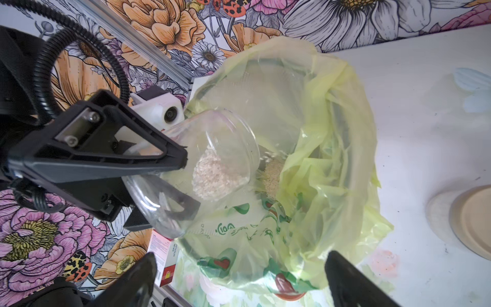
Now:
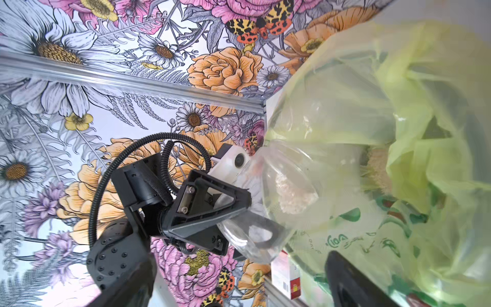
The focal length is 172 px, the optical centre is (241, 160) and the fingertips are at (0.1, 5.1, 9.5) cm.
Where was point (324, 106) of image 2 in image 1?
[252, 101]
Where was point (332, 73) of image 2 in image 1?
[271, 72]
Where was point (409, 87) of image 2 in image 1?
[323, 106]
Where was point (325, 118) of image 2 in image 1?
[249, 113]
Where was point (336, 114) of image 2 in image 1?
[258, 113]
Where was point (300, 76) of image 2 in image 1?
[244, 58]
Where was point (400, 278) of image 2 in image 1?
[274, 261]
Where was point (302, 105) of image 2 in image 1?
[234, 90]
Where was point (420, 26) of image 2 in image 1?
[343, 64]
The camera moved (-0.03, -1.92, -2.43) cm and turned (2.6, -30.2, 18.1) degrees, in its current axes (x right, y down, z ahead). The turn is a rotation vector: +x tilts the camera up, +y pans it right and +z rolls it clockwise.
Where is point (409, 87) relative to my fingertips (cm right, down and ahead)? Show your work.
Same point in image 1: (323, 106)
Lens distortion: small
With the camera's turn undone = (323, 106) rotated by (-2.6, 30.2, -18.1) degrees = (447, 36)
Disparity in y = 36 - 87 = -51 px
Pixels from centre = 36 - 160 = -124 px
Depth = (focal length × move down - pixels from centre × move ahead) / disparity = (172 × (-1.92) - (-124) × (-2.43)) / (-51) = (-330.24 - 301.32) / (-51) = -631.56 / (-51) = 12.4 cm
Right of the camera ≈ 12.2 cm
Down from the camera ≈ -4.9 cm
Offset = (right, down, depth) - fingertips = (12.2, -4.9, 12.4) - (0.1, 5.1, 9.5) = (12.1, -10.0, 2.9) cm
Would closing now pinch that exact spot? no
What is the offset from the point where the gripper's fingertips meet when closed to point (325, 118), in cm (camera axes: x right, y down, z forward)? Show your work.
Same point in image 1: (249, 113)
Lens distortion: small
With the camera's turn undone = (249, 113) rotated by (-2.6, 30.2, -18.1) degrees = (332, 99)
Disparity in y = 99 - 118 = -19 px
Pixels from centre = 99 - 160 = -61 px
Depth = (focal length × move down - pixels from centre × move ahead) / disparity = (172 × (-1.92) - (-61) × (-2.43)) / (-19) = (-330.24 - 148.23) / (-19) = -478.47 / (-19) = 25.2 cm
Right of the camera ≈ 12.4 cm
Down from the camera ≈ -5.7 cm
Offset = (right, down, depth) - fingertips = (12.4, -5.7, 25.2) - (0.1, 5.1, 9.5) = (12.3, -10.8, 15.7) cm
Would closing now pinch that exact spot? no
